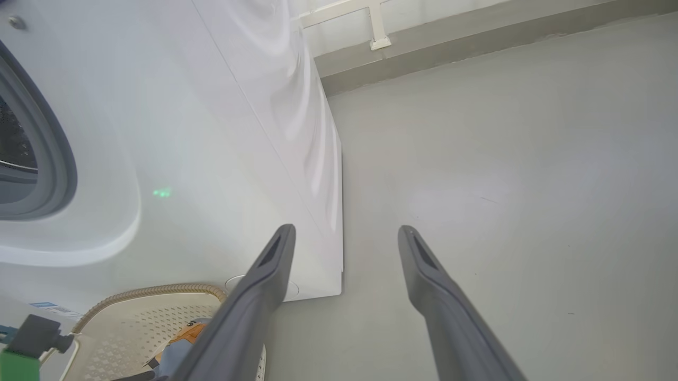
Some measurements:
Operator: Depth reading at the surface at x=54, y=207?
Robot: approximately 10.8 inches
Operator: Quick one: the surface at x=320, y=24 nearer the lens than the surface at x=282, y=262?
Robot: nope
Operator: Range to the surface at x=147, y=309?
Robot: approximately 15.8 inches
Operator: i need the depth for the surface at x=448, y=350
Robot: approximately 2.4 inches
Operator: Distance, the surface at x=320, y=24 to the surface at x=282, y=262?
Robot: approximately 38.0 inches
